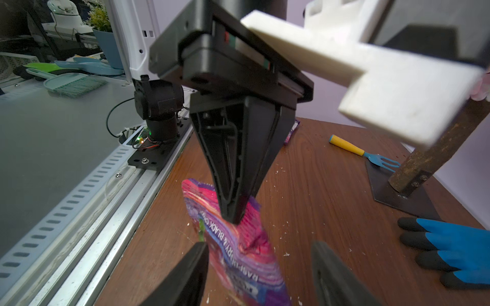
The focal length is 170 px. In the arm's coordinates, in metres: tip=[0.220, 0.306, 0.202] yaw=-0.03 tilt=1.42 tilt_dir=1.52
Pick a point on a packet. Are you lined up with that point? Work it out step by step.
Packet: pixel (239, 254)
Spot straight below the gripper: (245, 278)
Error right in the image ≈ -0.006 m
Error up in the image ≈ 0.010 m
Image right, in the arm's axes = (cos(yaw), sin(yaw)) = (cos(-0.03), sin(-0.03)) = (1.000, -0.030)
Image up, in the arm's axes = (-sin(yaw), cos(yaw)) = (0.030, 1.000)
Move = error right · image right + error up · image up = -0.006 · (1.000, -0.030) + 0.010 · (0.030, 1.000) = (-0.006, 0.010) m
Target = tip + move = (0.220, 0.306) + (-0.006, 0.010) = (0.214, 0.316) m
Distance to move = √((-0.006)² + 0.010²) = 0.012 m
Lined up (within 0.02 m)? 0.012 < 0.02, so yes
